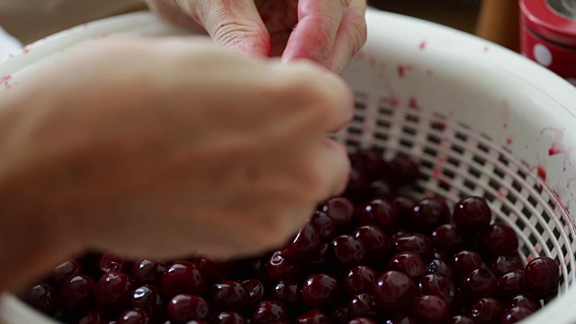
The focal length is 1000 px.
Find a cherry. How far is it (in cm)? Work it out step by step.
Position in the image: (184, 279)
Opposite edges: (162, 277), (205, 281)
Apparent span = √((205 - 162)² + (281 - 277)²) = 43 px
True span ≈ 1.9 cm
Depth = focal length × true span / apparent span = 1000 × 1.9 / 43 = 44.2 cm
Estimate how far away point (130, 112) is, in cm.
30.3
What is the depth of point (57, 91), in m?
0.306
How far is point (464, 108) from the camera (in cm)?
49.8
